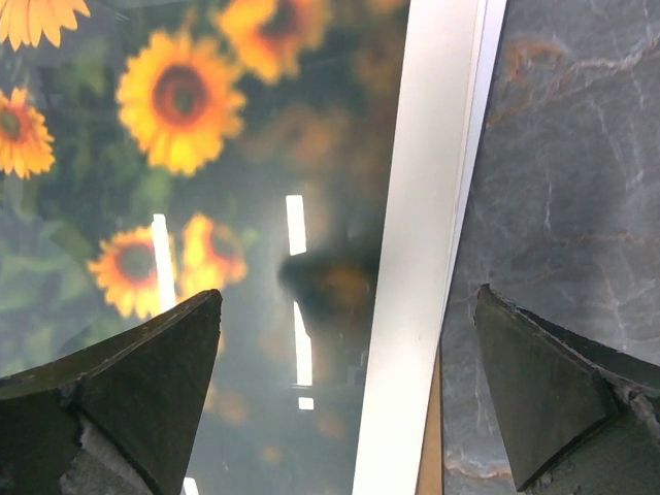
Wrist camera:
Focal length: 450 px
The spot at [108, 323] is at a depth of 0.209 m.
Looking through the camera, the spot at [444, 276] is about 0.160 m away.
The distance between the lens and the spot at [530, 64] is 0.143 m.
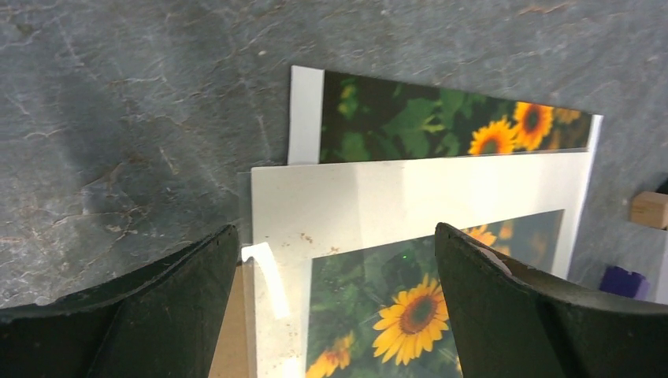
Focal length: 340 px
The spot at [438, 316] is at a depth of 0.243 m.
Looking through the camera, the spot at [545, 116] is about 0.259 m away.
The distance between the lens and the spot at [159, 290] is 0.084 m.
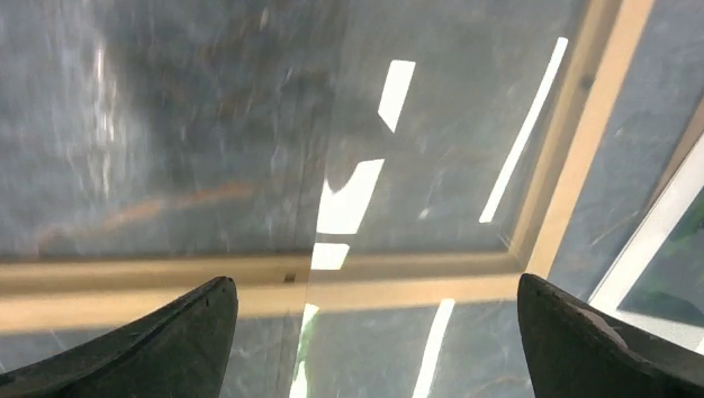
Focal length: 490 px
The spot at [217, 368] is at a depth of 0.130 m.
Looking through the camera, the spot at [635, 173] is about 0.246 m away.
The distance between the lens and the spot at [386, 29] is 0.182 m.
